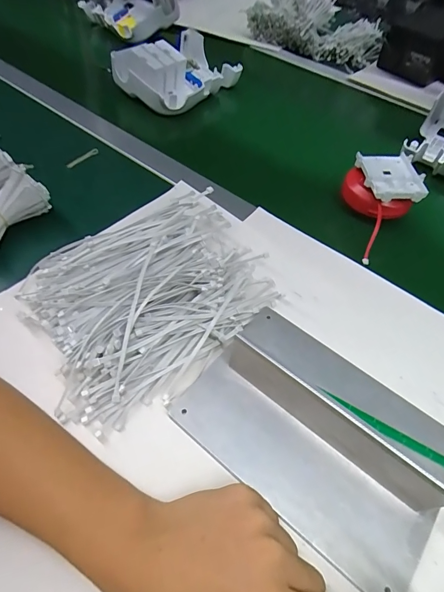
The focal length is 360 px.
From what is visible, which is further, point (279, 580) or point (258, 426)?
point (258, 426)

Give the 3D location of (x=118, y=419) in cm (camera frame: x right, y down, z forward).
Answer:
(-8.5, 10.2, 29.6)

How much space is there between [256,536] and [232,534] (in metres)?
0.014

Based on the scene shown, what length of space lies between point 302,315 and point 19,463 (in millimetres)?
273

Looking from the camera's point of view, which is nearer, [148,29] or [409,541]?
[409,541]

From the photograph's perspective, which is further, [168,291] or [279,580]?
[168,291]

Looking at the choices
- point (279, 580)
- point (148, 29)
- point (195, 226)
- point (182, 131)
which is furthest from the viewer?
point (148, 29)

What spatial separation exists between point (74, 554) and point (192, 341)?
173 mm

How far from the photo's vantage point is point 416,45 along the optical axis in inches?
25.87

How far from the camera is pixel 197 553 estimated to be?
211 millimetres

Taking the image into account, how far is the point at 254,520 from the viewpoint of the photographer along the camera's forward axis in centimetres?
22.2

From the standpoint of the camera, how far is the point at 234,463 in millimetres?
272

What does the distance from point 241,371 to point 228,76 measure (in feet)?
1.754

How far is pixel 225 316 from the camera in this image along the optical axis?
1.109ft

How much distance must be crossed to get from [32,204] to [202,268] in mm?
212

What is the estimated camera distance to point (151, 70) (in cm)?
54.2

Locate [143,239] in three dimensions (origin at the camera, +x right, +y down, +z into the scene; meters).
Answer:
(-0.081, -0.058, 0.371)

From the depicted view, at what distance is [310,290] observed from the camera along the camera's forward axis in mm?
385

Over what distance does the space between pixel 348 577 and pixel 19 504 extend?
0.224 meters

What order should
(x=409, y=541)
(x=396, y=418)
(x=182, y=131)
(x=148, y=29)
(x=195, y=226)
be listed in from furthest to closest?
1. (x=148, y=29)
2. (x=182, y=131)
3. (x=195, y=226)
4. (x=396, y=418)
5. (x=409, y=541)

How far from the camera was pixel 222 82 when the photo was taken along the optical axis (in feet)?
1.987

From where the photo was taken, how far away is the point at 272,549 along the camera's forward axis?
0.209m

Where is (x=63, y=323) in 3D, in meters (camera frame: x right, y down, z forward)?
(-0.141, 0.024, 0.321)
